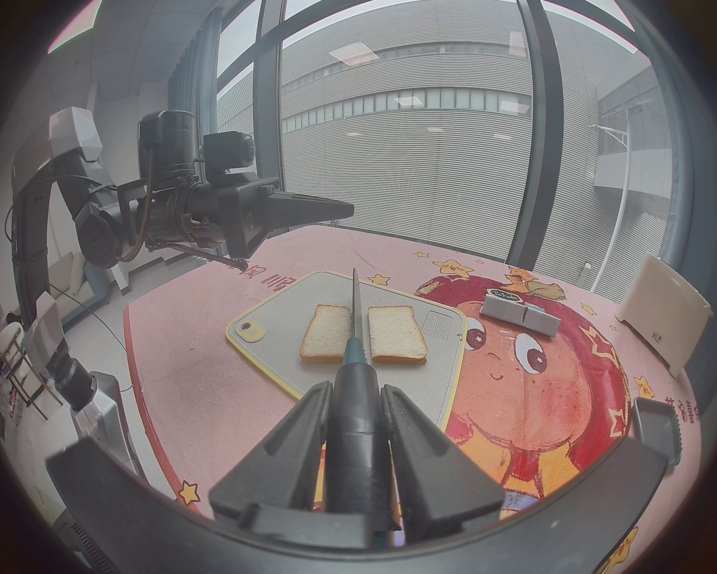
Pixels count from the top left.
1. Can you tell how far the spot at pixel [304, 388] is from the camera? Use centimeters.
15.5 cm
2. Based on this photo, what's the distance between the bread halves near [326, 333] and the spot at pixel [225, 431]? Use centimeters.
13.0 cm
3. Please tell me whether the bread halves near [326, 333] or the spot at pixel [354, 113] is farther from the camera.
the spot at pixel [354, 113]
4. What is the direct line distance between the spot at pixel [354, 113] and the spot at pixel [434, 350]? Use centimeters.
110.4 cm
